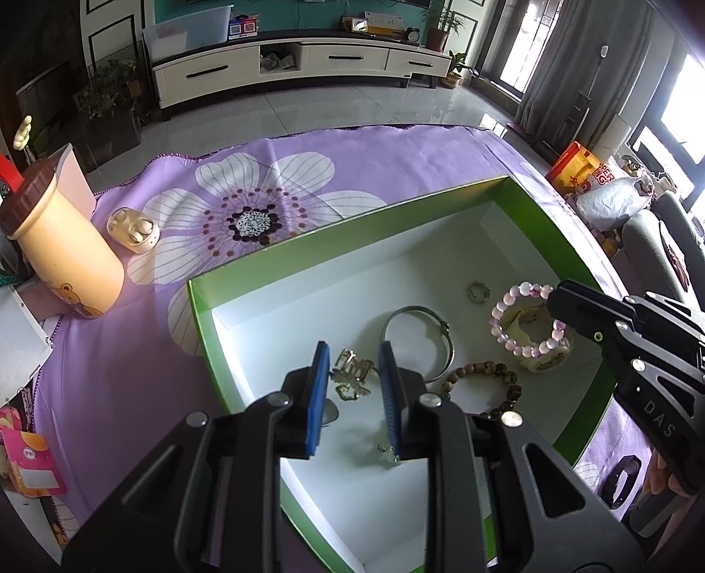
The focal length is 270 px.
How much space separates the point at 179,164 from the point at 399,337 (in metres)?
0.32

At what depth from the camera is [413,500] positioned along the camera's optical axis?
0.13 meters

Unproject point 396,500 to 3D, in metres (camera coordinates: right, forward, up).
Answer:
(0.029, 0.134, -0.147)

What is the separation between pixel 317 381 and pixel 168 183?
0.30 m

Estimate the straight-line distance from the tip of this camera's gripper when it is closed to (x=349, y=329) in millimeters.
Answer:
64

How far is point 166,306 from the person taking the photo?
180mm

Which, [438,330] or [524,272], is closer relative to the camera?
[438,330]

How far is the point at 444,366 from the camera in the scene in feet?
0.62

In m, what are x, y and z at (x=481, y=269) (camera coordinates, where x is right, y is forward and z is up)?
(0.125, 0.241, 0.009)

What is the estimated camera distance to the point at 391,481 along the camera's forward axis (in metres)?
0.14

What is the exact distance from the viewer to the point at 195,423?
0.205 ft

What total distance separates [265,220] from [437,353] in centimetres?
18.8

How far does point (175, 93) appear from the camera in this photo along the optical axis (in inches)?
38.17

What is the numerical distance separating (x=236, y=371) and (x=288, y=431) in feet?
0.33

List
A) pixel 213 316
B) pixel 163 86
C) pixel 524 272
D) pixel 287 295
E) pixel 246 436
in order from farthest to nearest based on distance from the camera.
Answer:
pixel 163 86 → pixel 524 272 → pixel 287 295 → pixel 213 316 → pixel 246 436

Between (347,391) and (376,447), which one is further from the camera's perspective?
(376,447)

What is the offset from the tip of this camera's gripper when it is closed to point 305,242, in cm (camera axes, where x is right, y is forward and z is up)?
(-2.6, 1.6, 5.5)

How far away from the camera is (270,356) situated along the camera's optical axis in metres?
0.17

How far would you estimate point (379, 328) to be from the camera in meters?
0.20

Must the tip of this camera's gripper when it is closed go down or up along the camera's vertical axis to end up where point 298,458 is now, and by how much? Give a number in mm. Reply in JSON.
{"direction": "down", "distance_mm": 19}

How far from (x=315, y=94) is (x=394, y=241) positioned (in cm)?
161.1

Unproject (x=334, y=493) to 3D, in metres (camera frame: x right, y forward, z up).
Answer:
(-0.012, 0.134, -0.137)

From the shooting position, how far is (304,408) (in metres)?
0.08

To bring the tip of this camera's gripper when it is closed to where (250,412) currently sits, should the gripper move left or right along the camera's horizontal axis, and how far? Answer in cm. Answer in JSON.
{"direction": "left", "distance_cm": 3.1}

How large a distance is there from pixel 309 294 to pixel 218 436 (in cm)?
14.0

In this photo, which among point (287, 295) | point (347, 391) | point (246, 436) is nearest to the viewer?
point (246, 436)
